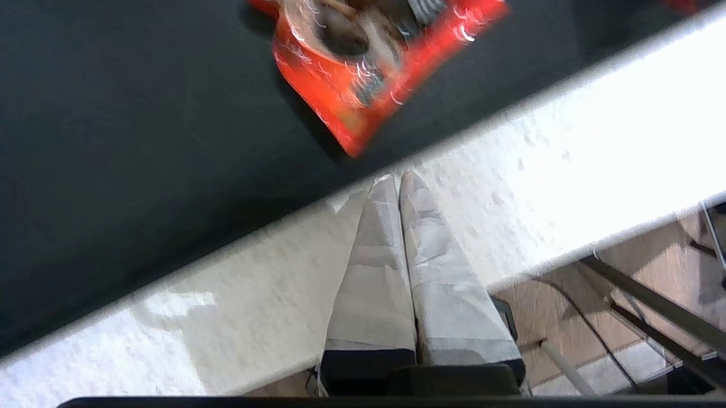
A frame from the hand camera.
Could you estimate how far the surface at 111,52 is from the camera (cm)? 13.1 centimetres
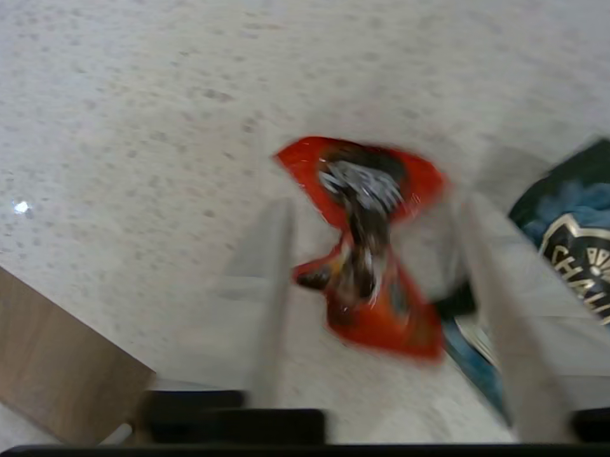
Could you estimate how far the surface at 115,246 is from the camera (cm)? 18.7 centimetres
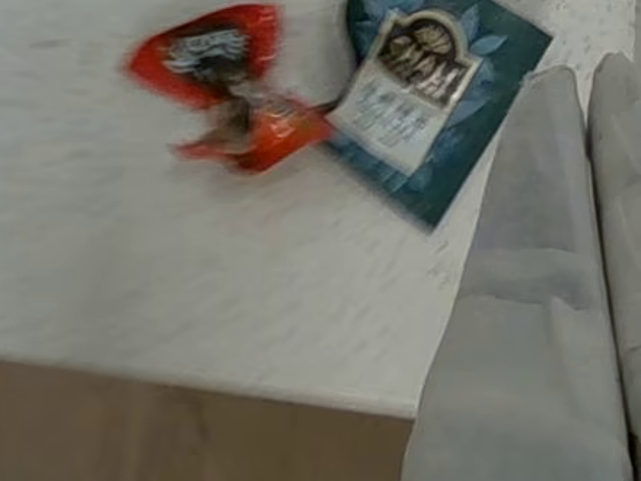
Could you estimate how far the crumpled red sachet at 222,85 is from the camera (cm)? 36.1 centimetres
